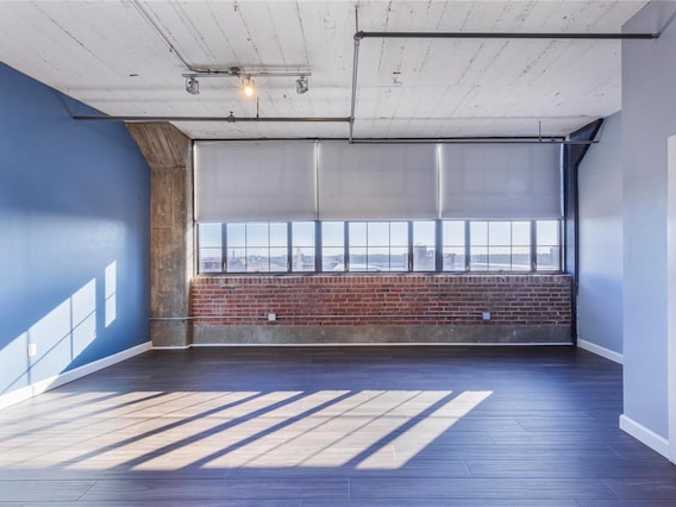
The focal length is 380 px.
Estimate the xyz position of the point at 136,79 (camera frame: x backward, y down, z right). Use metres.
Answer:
(-3.62, -1.64, -1.89)

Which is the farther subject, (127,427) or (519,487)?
(127,427)

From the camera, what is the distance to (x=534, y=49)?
2.99m

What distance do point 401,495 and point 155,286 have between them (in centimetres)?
449

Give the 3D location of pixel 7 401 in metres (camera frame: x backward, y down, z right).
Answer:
(-3.35, 1.27, -2.83)

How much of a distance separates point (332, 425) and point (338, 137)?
3.82 metres

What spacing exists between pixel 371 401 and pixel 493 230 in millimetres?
3319

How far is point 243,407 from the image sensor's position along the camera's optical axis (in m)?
3.22

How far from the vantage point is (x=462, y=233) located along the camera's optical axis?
542 centimetres

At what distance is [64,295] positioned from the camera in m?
3.97

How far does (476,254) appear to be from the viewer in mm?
5417

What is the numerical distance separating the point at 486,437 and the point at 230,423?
1.91m

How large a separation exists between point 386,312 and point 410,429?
2.60m

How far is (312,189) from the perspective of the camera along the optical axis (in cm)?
537

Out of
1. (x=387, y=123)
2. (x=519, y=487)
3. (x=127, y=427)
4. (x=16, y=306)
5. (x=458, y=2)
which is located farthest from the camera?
(x=387, y=123)

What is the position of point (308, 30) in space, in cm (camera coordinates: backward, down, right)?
(-278, -165, -21)

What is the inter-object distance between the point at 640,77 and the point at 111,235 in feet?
17.6

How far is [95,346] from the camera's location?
14.3ft

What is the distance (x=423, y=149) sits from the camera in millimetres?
5312

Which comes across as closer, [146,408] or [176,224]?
[146,408]

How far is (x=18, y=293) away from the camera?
3.46m

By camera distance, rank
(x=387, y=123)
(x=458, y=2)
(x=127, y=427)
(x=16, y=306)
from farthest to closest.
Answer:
1. (x=387, y=123)
2. (x=16, y=306)
3. (x=127, y=427)
4. (x=458, y=2)

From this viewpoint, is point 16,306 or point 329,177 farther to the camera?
point 329,177
